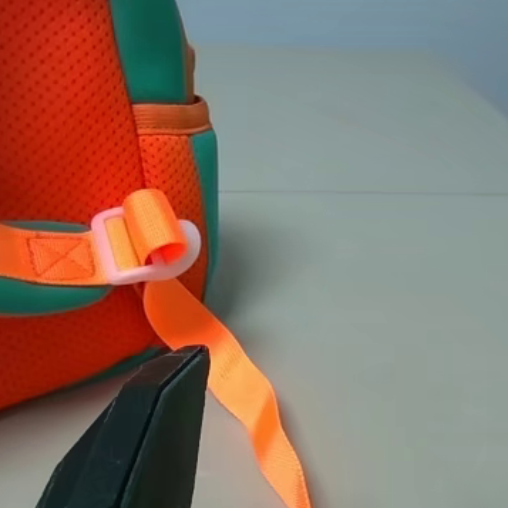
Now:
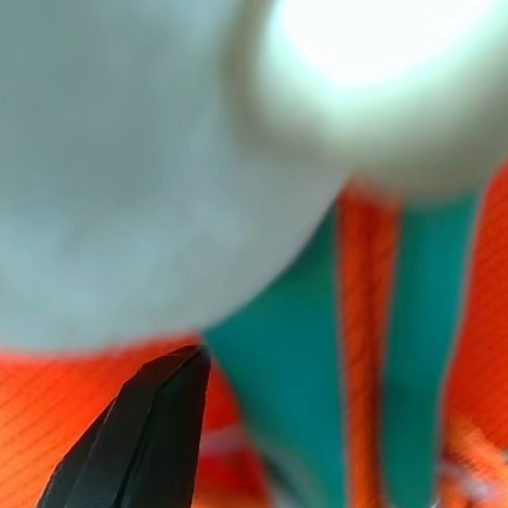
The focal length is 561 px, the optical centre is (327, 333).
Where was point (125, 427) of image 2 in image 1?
on the gripper
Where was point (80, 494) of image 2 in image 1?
on the gripper
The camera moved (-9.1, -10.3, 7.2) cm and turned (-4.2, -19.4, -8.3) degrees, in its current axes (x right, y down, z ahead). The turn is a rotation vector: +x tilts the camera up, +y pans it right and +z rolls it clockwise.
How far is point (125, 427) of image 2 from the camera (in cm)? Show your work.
Match in image 1: it moves with the camera, so can't triangulate
Estimated depth ≈ 8.7 cm
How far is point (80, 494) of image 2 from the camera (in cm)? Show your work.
Match in image 1: it moves with the camera, so can't triangulate
Estimated depth ≈ 7.5 cm
